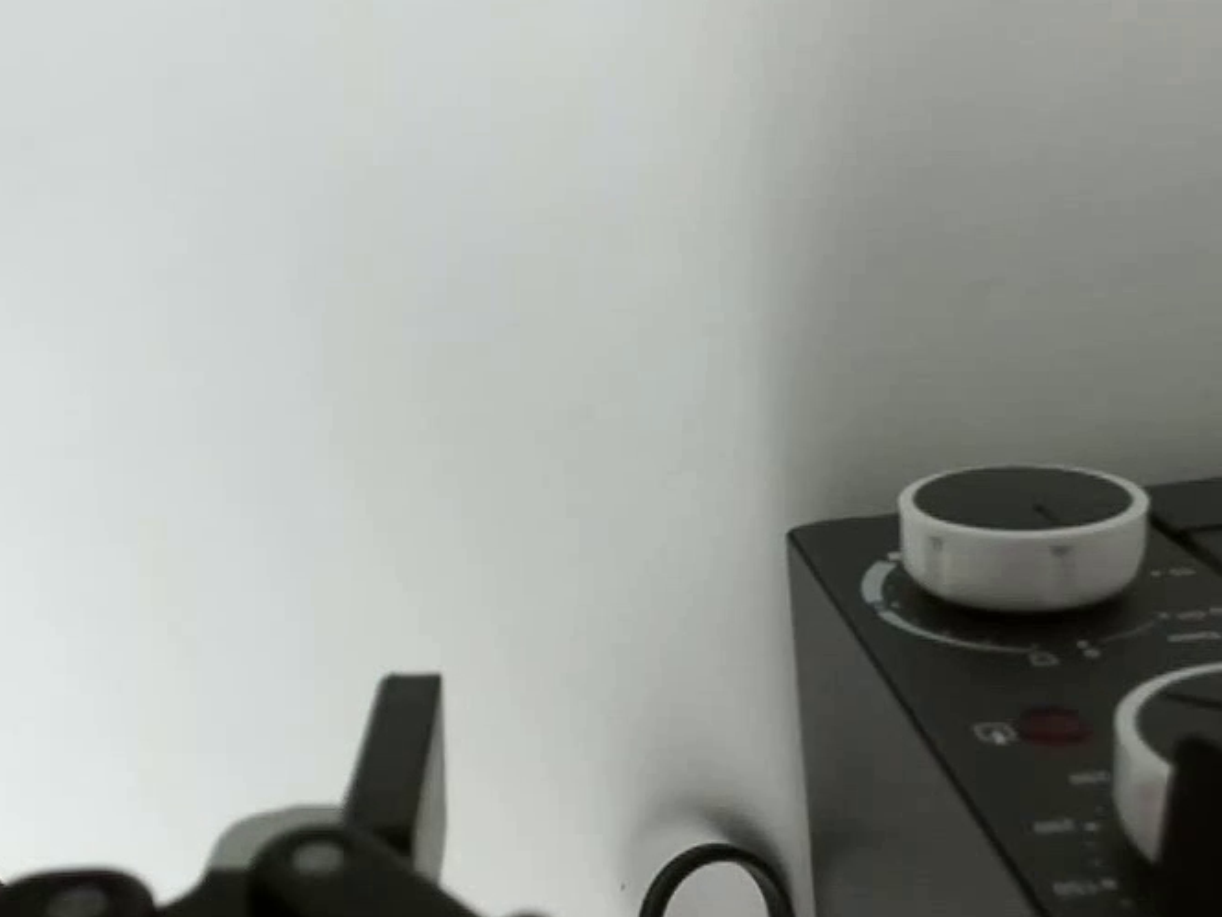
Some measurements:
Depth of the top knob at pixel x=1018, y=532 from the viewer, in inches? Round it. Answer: 9 inches.
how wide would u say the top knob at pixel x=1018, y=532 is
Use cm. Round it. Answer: 4 centimeters.
